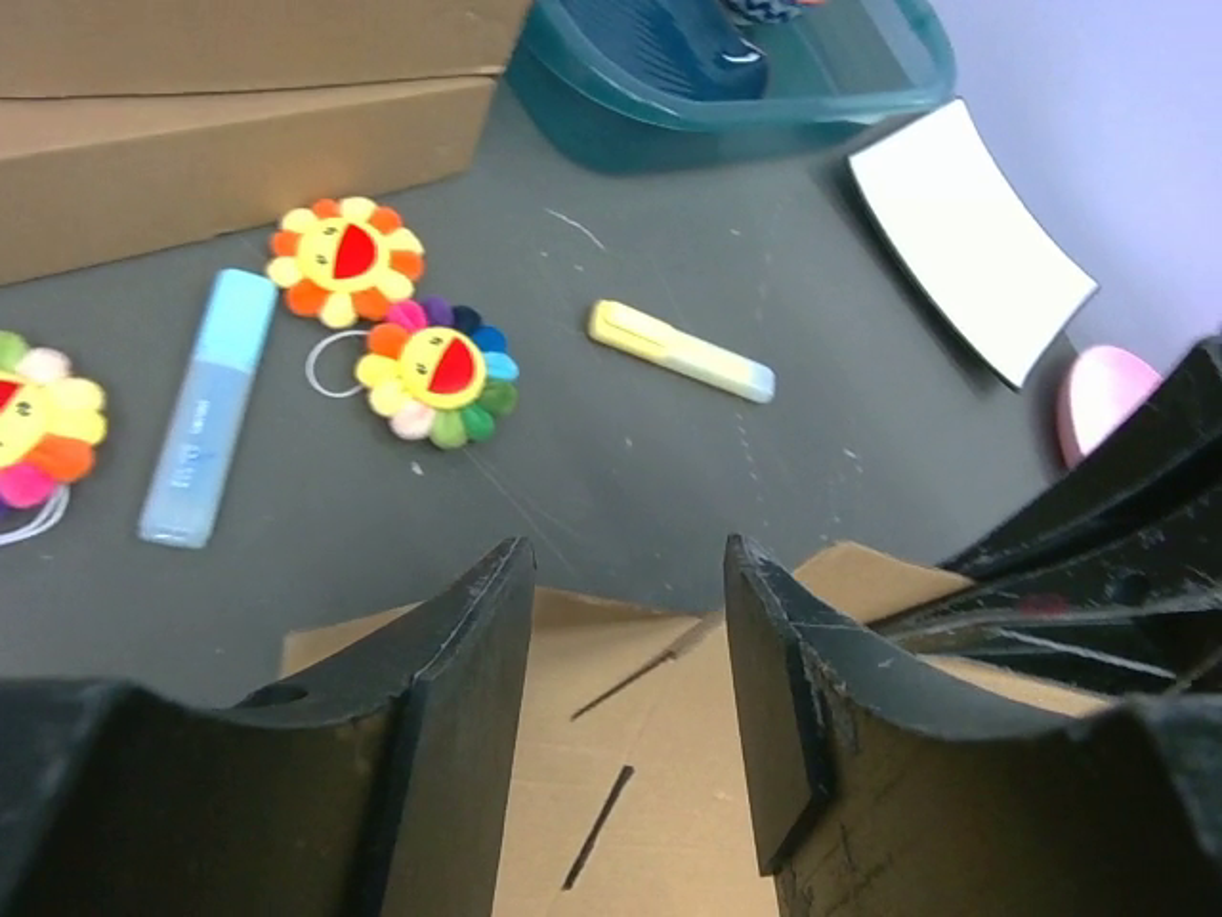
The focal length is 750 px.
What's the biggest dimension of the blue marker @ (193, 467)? Approximately 11.6 centimetres.
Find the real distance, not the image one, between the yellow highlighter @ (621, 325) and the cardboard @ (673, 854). Approximately 25.2 centimetres.
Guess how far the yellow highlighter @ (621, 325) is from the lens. Approximately 40.0 centimetres.
